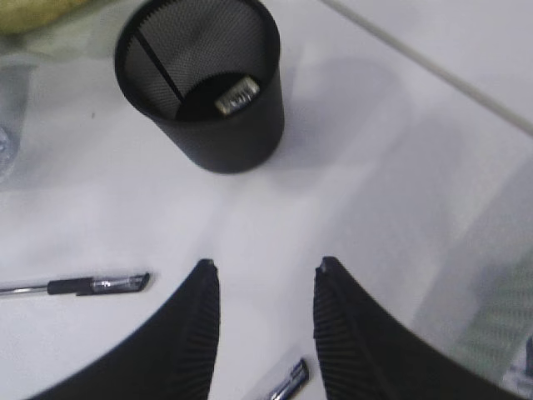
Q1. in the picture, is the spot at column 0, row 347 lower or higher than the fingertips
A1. Lower

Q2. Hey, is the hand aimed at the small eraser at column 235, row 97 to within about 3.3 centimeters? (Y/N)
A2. Y

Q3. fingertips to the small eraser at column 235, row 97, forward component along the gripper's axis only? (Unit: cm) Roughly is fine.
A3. Around 20 centimeters

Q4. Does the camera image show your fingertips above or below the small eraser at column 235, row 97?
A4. Below

